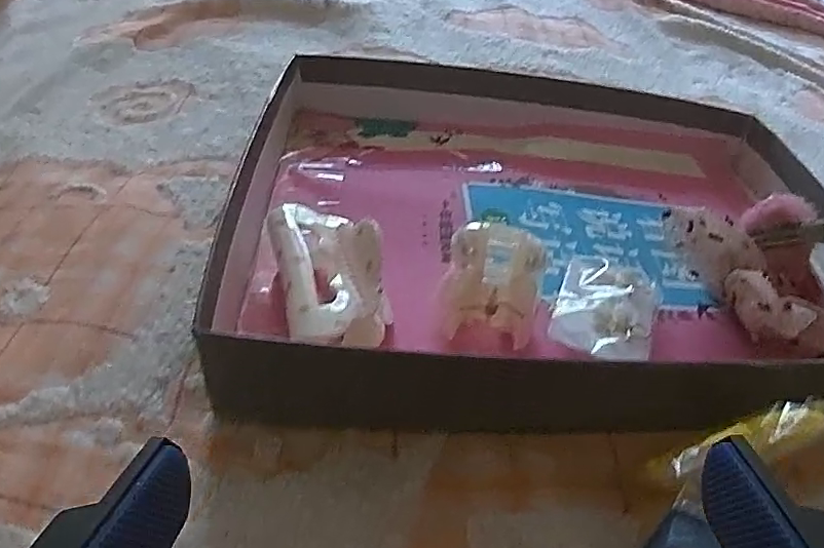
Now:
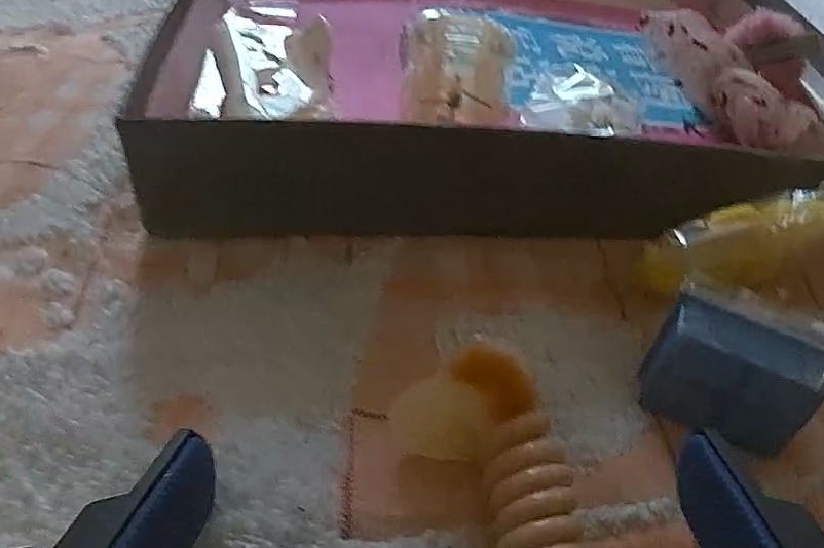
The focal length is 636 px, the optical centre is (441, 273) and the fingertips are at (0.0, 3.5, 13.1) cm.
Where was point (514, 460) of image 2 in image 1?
out of view
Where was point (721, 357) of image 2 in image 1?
out of view
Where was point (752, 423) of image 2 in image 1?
out of view
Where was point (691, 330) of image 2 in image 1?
[679, 542]
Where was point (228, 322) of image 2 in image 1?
[291, 511]
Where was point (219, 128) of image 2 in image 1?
[284, 349]
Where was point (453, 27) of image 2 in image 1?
[493, 238]
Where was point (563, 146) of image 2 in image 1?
[583, 373]
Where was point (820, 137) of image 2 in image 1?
[820, 327]
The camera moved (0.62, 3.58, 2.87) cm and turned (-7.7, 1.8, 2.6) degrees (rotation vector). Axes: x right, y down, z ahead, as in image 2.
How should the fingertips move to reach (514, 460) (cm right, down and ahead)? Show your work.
In image 1: out of view, so can't triangulate
Depth by eye ≈ 12.2 cm
Right of the camera ≈ 1.5 cm
Down from the camera ≈ 3.7 cm
Offset = (right, down, depth) - fingertips = (1.5, 3.7, 12.2) - (0.0, 3.5, 13.1) = (1.5, 0.2, -0.9) cm
Between the fingers? yes
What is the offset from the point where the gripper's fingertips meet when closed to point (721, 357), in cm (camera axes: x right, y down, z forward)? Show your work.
In image 1: out of view, so can't triangulate
Depth by eye ≈ 13.0 cm
Right of the camera ≈ 6.2 cm
Down from the camera ≈ 1.9 cm
Offset = (right, down, depth) - fingertips = (6.2, 1.9, 13.0) - (0.0, 3.5, 13.1) = (6.2, -1.6, -0.1) cm
Between the fingers? no
